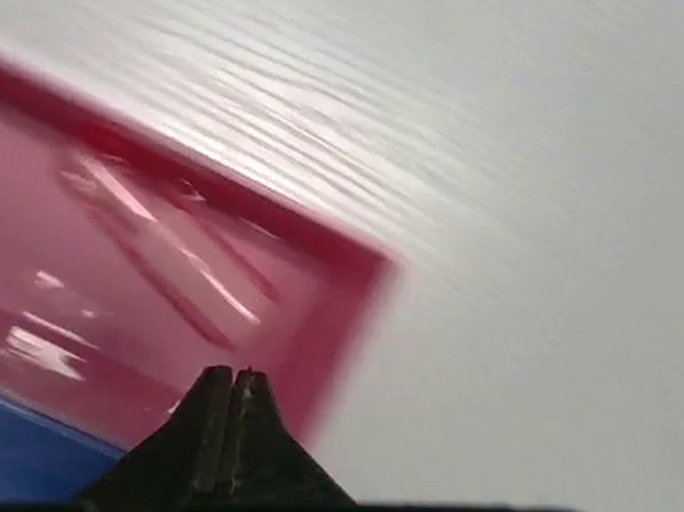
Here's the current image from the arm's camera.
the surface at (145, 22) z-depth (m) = 0.24
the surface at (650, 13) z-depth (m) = 0.27
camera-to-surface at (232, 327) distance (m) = 0.24
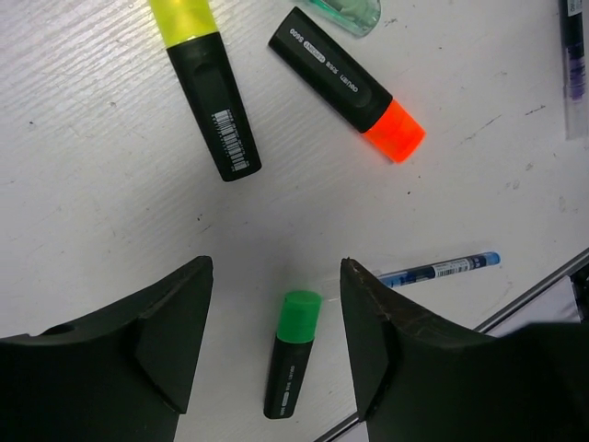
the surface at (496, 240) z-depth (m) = 0.28
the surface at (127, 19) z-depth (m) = 0.17
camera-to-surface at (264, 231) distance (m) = 0.23
